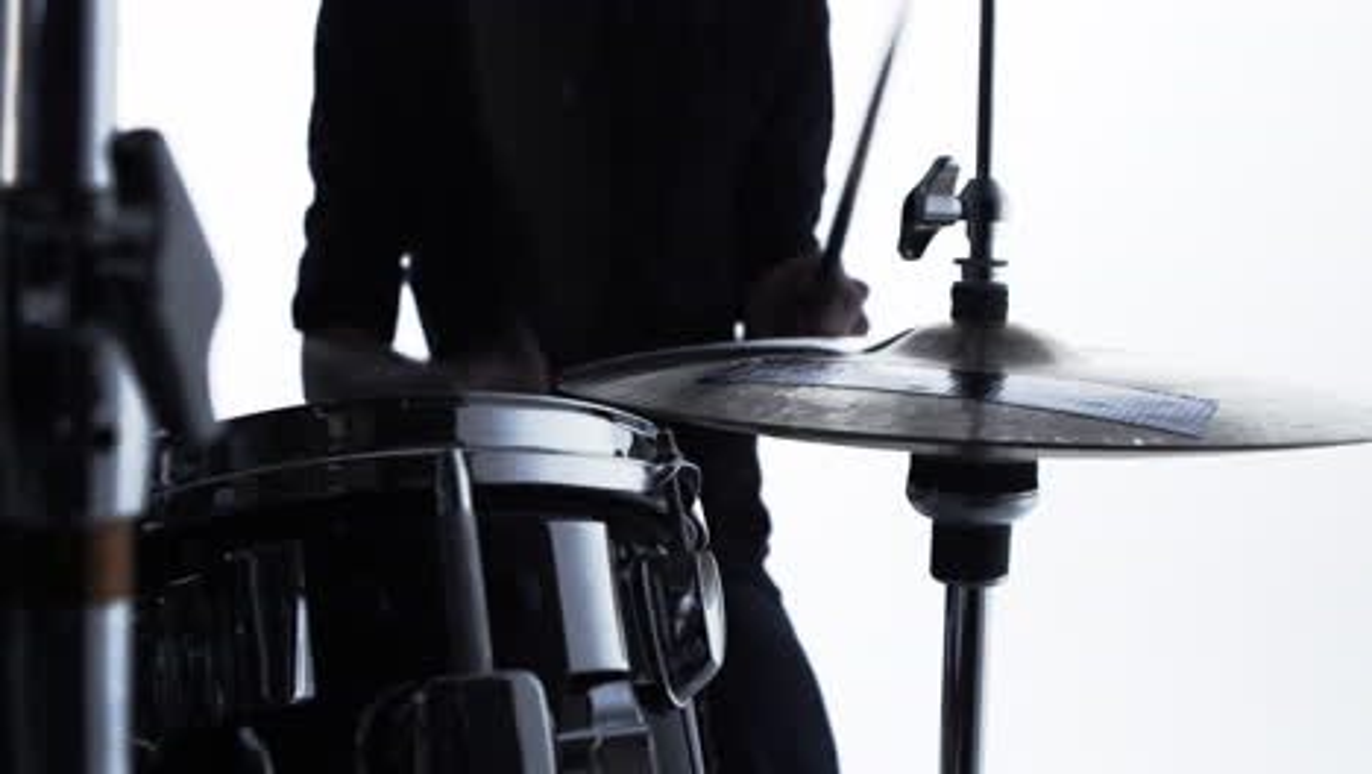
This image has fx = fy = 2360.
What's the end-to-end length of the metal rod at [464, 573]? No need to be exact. About 8 centimeters.
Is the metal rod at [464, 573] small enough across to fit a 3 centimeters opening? Yes.
